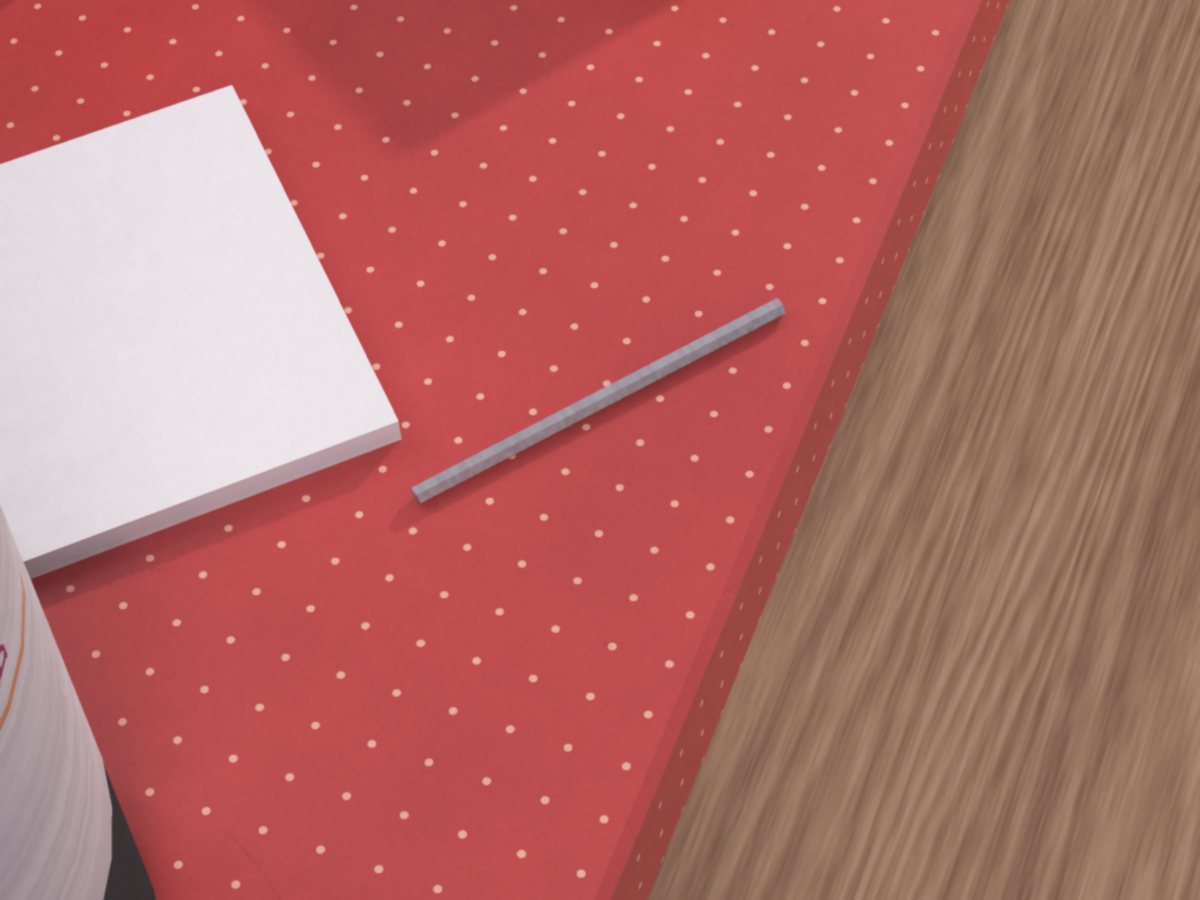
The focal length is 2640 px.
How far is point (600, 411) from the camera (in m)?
0.439
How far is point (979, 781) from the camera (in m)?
1.220
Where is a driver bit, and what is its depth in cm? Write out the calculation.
Pixel: (596, 401)
Opposite edges: (413, 497), (782, 305)
Apparent size = √((782 - 413)² + (497 - 305)²) = 416 px
True size ≈ 7.2 cm
Distance = focal length · true size / apparent size = 2640 · 7.2 / 416 = 45.7 cm
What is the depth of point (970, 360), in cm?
136.0
